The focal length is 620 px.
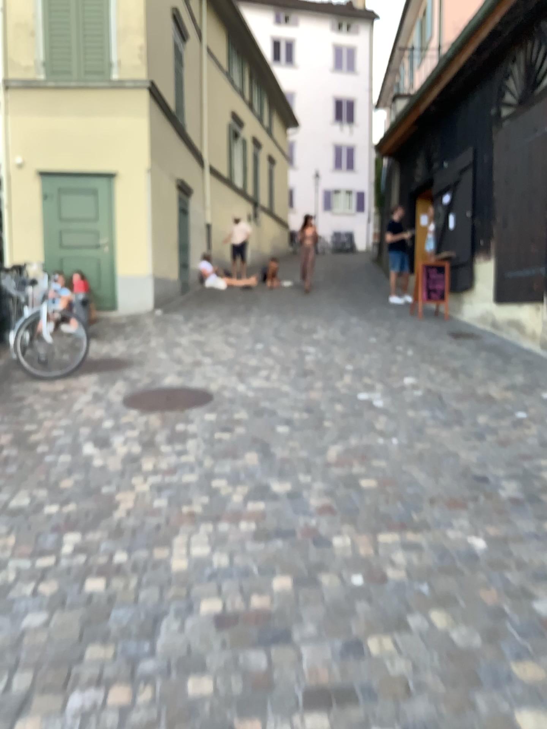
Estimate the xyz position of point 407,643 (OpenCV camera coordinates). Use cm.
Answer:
(45, 96, 206)

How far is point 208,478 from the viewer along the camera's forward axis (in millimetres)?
3480

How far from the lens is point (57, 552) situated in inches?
105

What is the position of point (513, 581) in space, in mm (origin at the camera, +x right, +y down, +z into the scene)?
(951, 888, 2439)

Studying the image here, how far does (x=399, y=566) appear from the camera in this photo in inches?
100.0

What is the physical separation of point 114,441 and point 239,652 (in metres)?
2.33

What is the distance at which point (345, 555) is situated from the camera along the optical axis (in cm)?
262

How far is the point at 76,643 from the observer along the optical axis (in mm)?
2061

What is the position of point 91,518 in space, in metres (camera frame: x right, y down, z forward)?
(-0.87, 0.78, 2.98)

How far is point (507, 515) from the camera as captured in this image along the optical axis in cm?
302

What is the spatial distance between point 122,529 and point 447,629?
4.90 ft

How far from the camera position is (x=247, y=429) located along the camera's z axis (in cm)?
438

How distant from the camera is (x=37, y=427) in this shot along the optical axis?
437 cm

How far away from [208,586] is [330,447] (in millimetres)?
1783

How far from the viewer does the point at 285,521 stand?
9.66ft

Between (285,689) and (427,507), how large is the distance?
1493 millimetres

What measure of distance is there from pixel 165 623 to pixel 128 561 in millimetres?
488
